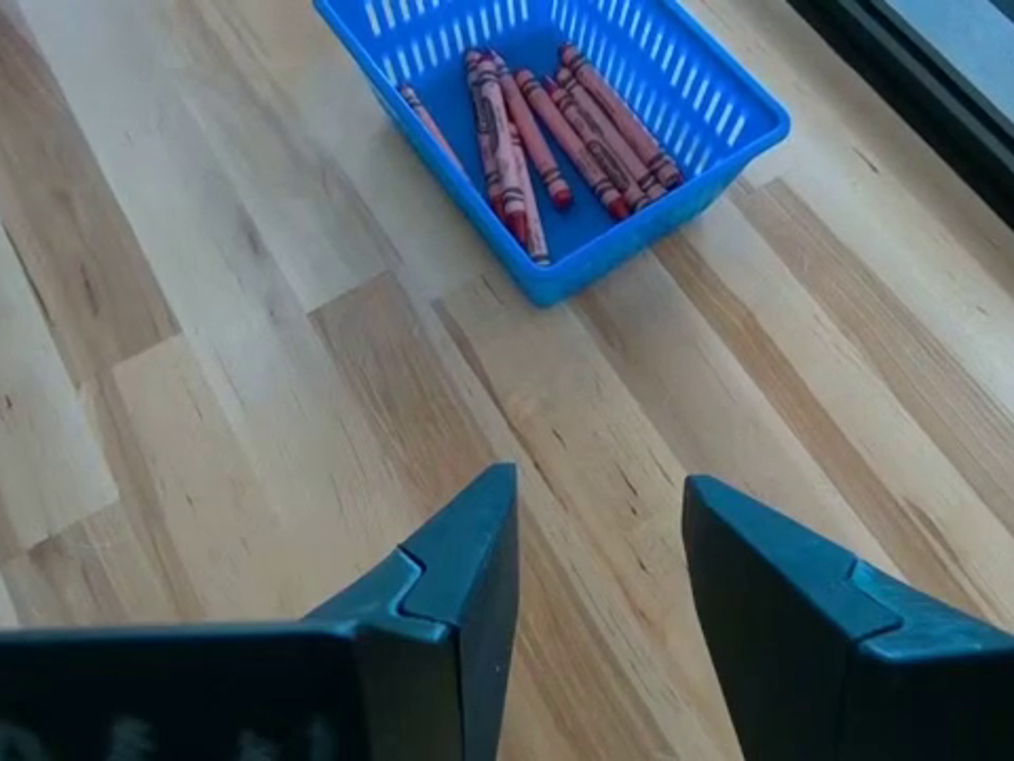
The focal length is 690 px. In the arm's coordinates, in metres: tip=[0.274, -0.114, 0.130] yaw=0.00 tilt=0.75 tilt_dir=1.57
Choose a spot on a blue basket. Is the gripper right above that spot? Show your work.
Blue basket: at (552, 127)
Where the gripper would land: (581, 587)
Offset right in the image: about -0.012 m
Offset up in the image: about 0.190 m
Image right, in the arm's axes = (cos(yaw), sin(yaw)) = (cos(0.00), sin(0.00)) = (1.000, 0.000)
Image up, in the arm's axes = (-sin(yaw), cos(yaw)) = (0.000, 1.000)
Move = offset right * image right + offset up * image up = -0.012 * (1.000, 0.000) + 0.190 * (0.000, 1.000) = (-0.012, 0.190) m
Target = tip + move = (0.274, -0.114) + (-0.012, 0.190) = (0.262, 0.076) m
Length of the move = sqrt((-0.012)^2 + 0.190^2) = 0.190 m
Lined up (within 0.02 m)? 0.190 >= 0.02, so no
